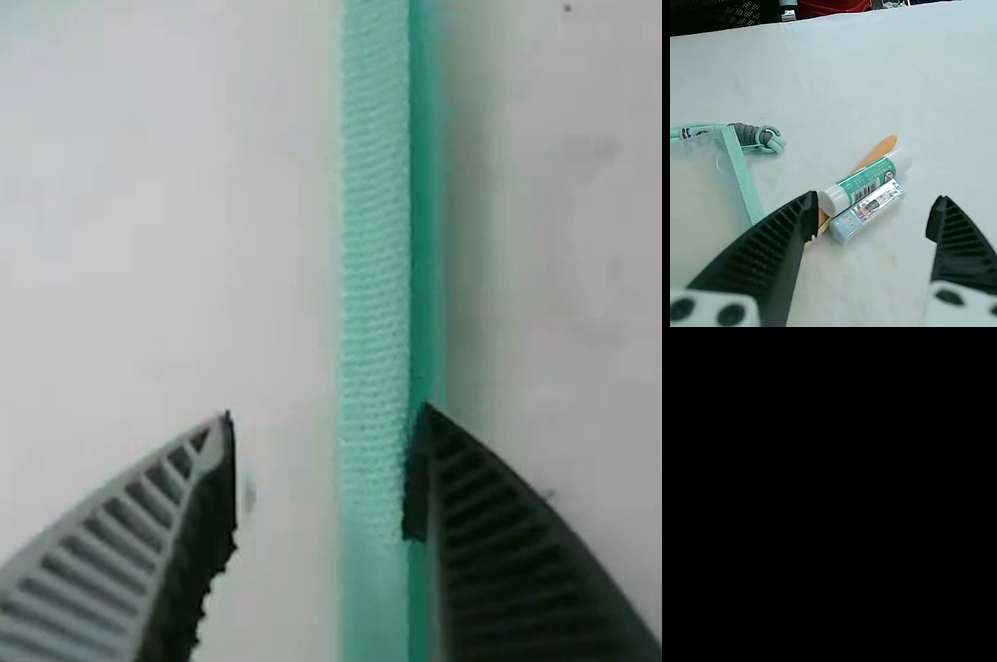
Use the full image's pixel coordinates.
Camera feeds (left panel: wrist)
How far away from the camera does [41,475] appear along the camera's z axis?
182 millimetres

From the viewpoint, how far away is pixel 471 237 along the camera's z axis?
0.468 ft

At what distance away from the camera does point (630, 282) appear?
0.13 meters

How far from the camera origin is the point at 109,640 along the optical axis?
0.09 m

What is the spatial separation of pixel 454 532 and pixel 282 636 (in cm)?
6.8

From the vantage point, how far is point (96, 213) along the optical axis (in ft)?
0.57

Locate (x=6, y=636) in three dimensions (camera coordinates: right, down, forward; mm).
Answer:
(-32, 30, 87)

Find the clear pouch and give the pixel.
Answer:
[60, 211]

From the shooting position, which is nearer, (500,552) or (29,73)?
(500,552)

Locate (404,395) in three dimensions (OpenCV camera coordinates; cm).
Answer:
(1.1, 0.9, 12.6)

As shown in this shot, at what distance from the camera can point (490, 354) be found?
0.14 m

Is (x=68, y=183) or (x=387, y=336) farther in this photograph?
(x=68, y=183)

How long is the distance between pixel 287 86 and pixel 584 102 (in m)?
0.05

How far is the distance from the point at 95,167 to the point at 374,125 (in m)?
0.07

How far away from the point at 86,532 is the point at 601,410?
0.256 feet

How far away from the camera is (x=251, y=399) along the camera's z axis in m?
0.16

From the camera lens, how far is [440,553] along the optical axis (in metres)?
0.10
